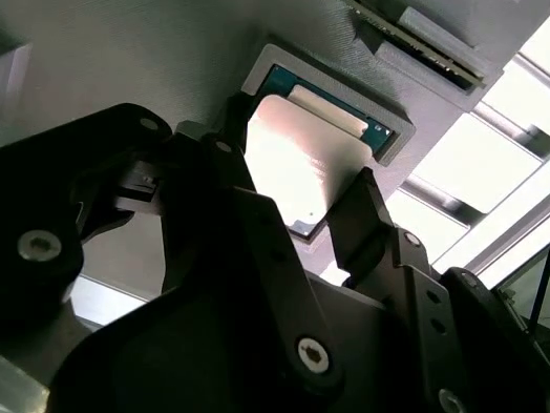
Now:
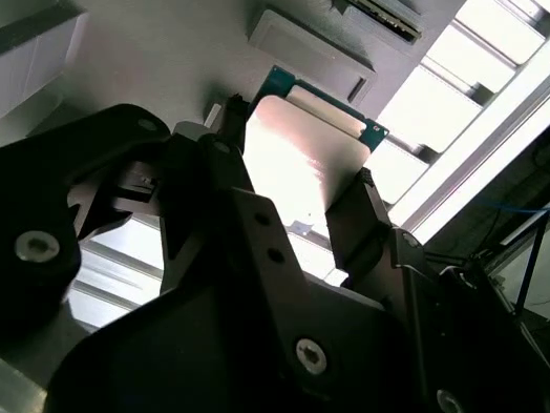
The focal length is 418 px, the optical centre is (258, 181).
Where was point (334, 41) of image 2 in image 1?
[357, 82]
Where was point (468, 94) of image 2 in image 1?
[522, 140]
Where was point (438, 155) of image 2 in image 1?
[482, 215]
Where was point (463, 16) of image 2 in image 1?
[526, 47]
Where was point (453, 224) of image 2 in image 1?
hidden
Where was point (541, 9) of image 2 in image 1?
out of view
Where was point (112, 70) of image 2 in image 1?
[67, 118]
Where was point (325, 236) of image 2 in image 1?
hidden
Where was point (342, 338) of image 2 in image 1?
on the gripper
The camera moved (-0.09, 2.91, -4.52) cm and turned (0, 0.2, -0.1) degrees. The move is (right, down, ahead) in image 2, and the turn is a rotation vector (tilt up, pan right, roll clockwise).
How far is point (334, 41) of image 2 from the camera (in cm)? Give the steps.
In image 1: (357, 82)
Lens distortion: small
Corrected for the turn = (357, 82) rotated by (0, -0.2, 0.1) degrees = (356, 82)
Parallax in y = 82 − 41 = 41 px
Pixels from centre = 82 − 181 = -99 px
Depth = (focal length × move down − pixels from centre × move ahead) ÷ parallax = (418 × 2.91 − (-99) × (-4.52)) ÷ 41 = (1216.38 − 447.48) ÷ 41 = 768.9 ÷ 41 = 18.8 cm
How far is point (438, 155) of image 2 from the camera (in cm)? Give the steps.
In image 1: (482, 215)
Lens distortion: small
Corrected for the turn = (482, 215) rotated by (0, -0.2, 0.1) degrees = (480, 215)
Parallax in y = 215 − 155 = 60 px
Pixels from centre = 215 − 181 = 34 px
Depth = (focal length × move down − pixels from centre × move ahead) ÷ parallax = (418 × 2.91 − 34 × (-4.52)) ÷ 60 = (1216.38 − (-153.68)) ÷ 60 = 1370.06 ÷ 60 = 22.8 cm
